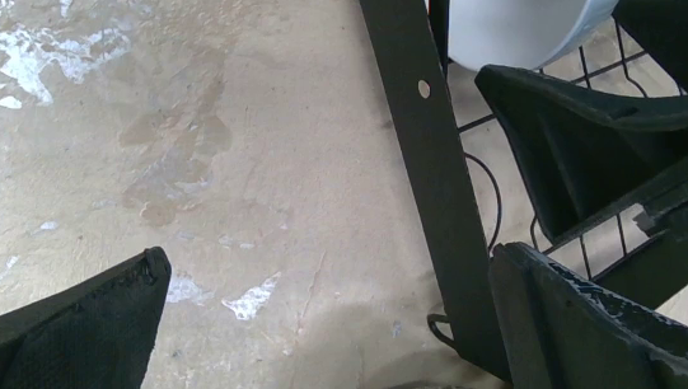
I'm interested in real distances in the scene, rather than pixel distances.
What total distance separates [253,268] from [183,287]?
0.03 metres

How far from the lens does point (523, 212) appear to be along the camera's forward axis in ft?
1.13

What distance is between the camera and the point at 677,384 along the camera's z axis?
7.0 centimetres

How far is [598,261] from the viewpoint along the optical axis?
0.38m

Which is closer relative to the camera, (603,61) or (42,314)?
(42,314)

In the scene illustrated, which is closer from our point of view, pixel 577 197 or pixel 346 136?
pixel 577 197

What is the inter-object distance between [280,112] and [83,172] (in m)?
0.09

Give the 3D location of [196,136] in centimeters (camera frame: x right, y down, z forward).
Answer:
(-6.8, -2.7, 25.6)

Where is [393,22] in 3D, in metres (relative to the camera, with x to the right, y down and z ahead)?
(0.022, -0.076, 0.236)

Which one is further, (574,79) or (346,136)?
(574,79)

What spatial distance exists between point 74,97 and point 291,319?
147mm

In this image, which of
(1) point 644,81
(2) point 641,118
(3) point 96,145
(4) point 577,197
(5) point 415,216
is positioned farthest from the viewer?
(1) point 644,81

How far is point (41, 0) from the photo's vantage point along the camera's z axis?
22.4 cm

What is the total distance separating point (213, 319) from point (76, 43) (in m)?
0.14

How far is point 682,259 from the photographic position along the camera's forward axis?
36.7cm

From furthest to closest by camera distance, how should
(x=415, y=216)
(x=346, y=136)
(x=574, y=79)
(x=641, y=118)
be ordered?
(x=574, y=79) → (x=415, y=216) → (x=346, y=136) → (x=641, y=118)

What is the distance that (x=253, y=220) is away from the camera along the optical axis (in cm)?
27.2

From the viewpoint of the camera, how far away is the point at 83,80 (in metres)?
0.23

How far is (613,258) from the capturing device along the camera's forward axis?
0.38m

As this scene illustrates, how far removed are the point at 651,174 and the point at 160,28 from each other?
20.7 cm

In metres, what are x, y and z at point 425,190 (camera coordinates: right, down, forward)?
(0.040, -0.002, 0.266)

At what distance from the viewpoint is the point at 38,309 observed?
0.339ft

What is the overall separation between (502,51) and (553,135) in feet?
0.23
